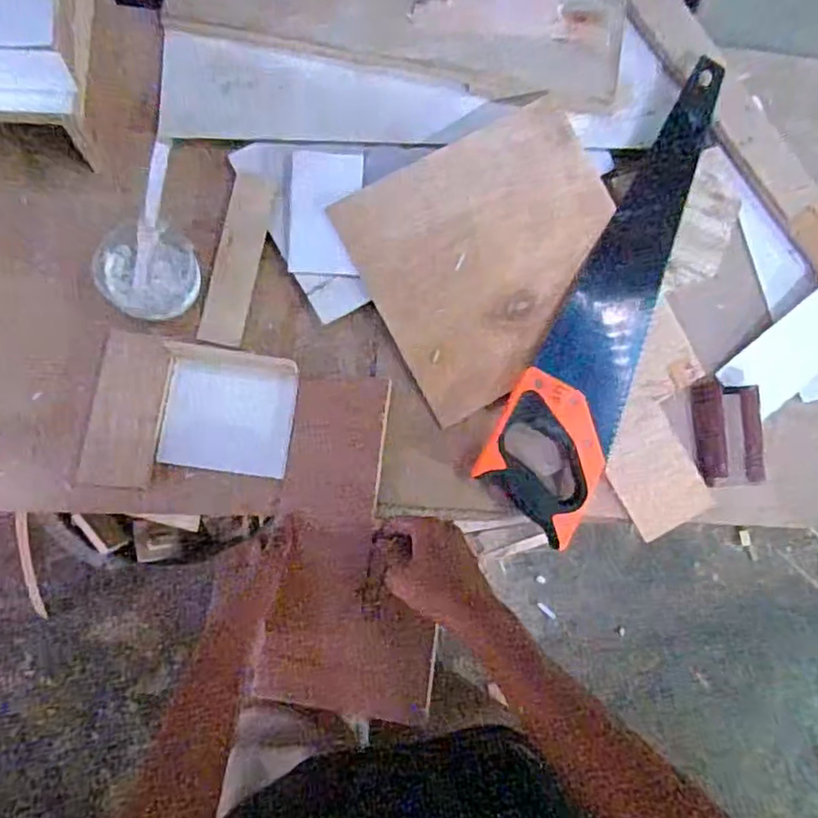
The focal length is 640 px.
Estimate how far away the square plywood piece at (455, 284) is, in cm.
65.4
